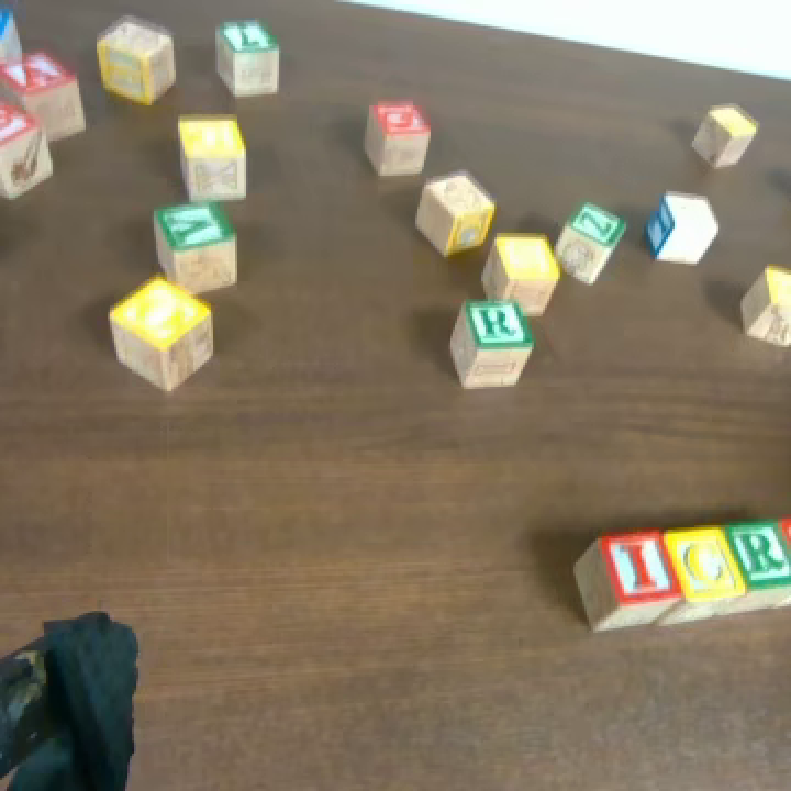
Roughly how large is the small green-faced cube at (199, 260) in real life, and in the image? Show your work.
Physical size ≈ 4.1 cm
Edges: (191, 206), (204, 290)
Apparent size = √((204 - 191)² + (290 - 206)²) = 85 px
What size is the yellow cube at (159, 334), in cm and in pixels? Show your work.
Physical size ≈ 4.3 cm
Edges: (126, 363), (200, 301)
Apparent size = √((200 - 126)² + (363 - 301)²) = 97 px
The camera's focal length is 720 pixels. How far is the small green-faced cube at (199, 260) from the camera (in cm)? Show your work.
Depth = focal length × physical size / apparent size = 720 × 4.1 / 85 = 34.7 cm
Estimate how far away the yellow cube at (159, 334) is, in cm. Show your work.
Depth = focal length × physical size / apparent size = 720 × 4.3 / 97 = 31.9 cm
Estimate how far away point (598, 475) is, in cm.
35.4
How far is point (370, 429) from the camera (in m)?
0.335
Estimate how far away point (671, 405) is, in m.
0.394
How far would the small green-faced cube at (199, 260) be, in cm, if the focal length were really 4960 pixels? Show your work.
Depth = focal length × physical size / apparent size = 4960 × 4.1 / 85 = 239.2 cm
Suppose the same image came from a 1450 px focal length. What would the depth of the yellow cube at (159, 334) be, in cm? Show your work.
Depth = focal length × physical size / apparent size = 1450 × 4.3 / 97 = 64.3 cm
